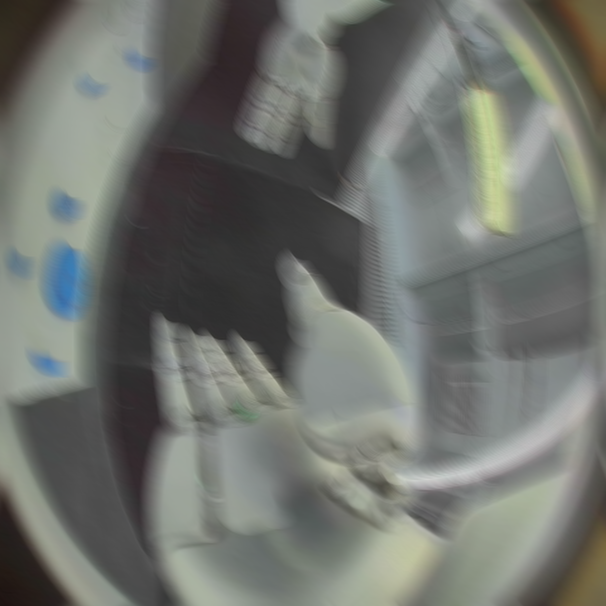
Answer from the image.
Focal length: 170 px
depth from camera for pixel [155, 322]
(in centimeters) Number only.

56.4

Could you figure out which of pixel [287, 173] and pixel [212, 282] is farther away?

pixel [287, 173]

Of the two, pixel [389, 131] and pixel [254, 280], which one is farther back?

pixel [389, 131]

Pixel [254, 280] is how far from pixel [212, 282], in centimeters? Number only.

18.9

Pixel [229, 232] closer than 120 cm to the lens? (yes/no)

yes

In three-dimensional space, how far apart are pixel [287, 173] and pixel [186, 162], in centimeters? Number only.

53.1

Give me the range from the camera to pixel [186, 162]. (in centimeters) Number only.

61.2

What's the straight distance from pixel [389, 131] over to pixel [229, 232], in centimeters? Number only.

219.6

